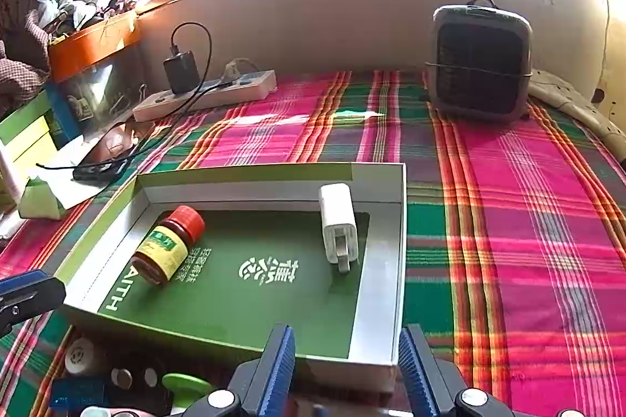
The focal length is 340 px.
If each had a box made to fit it snugly and you swapped their boxes, which would rattle around loosely, the white charger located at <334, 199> or the box located at <258, 268>?
the white charger
One person says the bottle located at <158, 258> is left of the white charger in the camera view; another says right. Which word did the correct person use: right or left?
left
Tap the white charger on its right side, camera view. Does the white charger end up closer or farther, relative to the bottle located at <158, 258>?
closer
Placing ten identical items end to end, which would make the shorter row: ten of the white charger or the box located at <258, 268>?
the white charger
